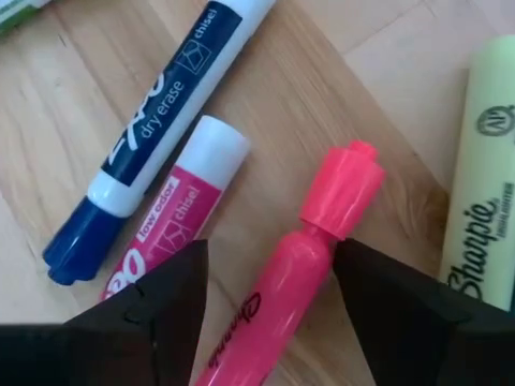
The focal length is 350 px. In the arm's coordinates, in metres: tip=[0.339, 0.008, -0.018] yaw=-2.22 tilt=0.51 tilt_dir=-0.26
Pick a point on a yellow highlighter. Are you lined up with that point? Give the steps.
Yellow highlighter: at (495, 183)
Where the gripper would land: (276, 256)
Error right in the image ≈ 0.058 m
Error up in the image ≈ 0.021 m
Image right, in the arm's axes = (cos(yaw), sin(yaw)) = (cos(-2.22), sin(-2.22)) = (-0.605, -0.797)
Image up, in the arm's axes = (-sin(yaw), cos(yaw)) = (0.797, -0.605)
Move = error right · image right + error up · image up = 0.058 · (-0.605, -0.797) + 0.021 · (0.797, -0.605) = (-0.018, -0.059) m
New position = tip + move = (0.339, 0.008) + (-0.018, -0.059) = (0.321, -0.051) m
Distance to move = √((-0.018)² + (-0.059)²) = 0.062 m
Lined up (within 0.02 m)? 0.062 ≥ 0.02, so no
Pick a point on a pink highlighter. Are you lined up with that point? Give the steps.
Pink highlighter: at (311, 267)
Where the gripper would land: (276, 256)
Error right in the image ≈ 0.010 m
Error up in the image ≈ -0.002 m
Image right, in the arm's axes = (cos(yaw), sin(yaw)) = (cos(-2.22), sin(-2.22)) = (-0.605, -0.797)
Image up, in the arm's axes = (-sin(yaw), cos(yaw)) = (0.797, -0.605)
Move = error right · image right + error up · image up = 0.010 · (-0.605, -0.797) + (-0.002) · (0.797, -0.605) = (-0.008, -0.007) m
New position = tip + move = (0.339, 0.008) + (-0.008, -0.007) = (0.331, 0.001) m
Distance to move = √((-0.008)² + (-0.007)²) = 0.011 m
Lined up (within 0.02 m)? 0.011 < 0.02, so yes
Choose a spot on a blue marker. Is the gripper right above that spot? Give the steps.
Blue marker: at (157, 139)
Where the gripper would land: (276, 256)
Error right in the image ≈ -0.035 m
Error up in the image ≈ 0.036 m
Image right, in the arm's axes = (cos(yaw), sin(yaw)) = (cos(-2.22), sin(-2.22)) = (-0.605, -0.797)
Image up, in the arm's axes = (-sin(yaw), cos(yaw)) = (0.797, -0.605)
Move = error right · image right + error up · image up = -0.035 · (-0.605, -0.797) + 0.036 · (0.797, -0.605) = (0.050, 0.006) m
New position = tip + move = (0.339, 0.008) + (0.050, 0.006) = (0.389, 0.014) m
Distance to move = √(0.050² + 0.006²) = 0.050 m
Lined up (within 0.02 m)? 0.050 ≥ 0.02, so no
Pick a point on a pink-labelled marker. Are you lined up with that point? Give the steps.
Pink-labelled marker: at (174, 232)
Where the gripper would land: (276, 256)
Error right in the image ≈ -0.028 m
Error up in the image ≈ 0.007 m
Image right, in the arm's axes = (cos(yaw), sin(yaw)) = (cos(-2.22), sin(-2.22)) = (-0.605, -0.797)
Image up, in the arm's axes = (-sin(yaw), cos(yaw)) = (0.797, -0.605)
Move = error right · image right + error up · image up = -0.028 · (-0.605, -0.797) + 0.007 · (0.797, -0.605) = (0.023, 0.018) m
New position = tip + move = (0.339, 0.008) + (0.023, 0.018) = (0.362, 0.026) m
Distance to move = √(0.023² + 0.018²) = 0.029 m
Lined up (within 0.02 m)? 0.029 ≥ 0.02, so no
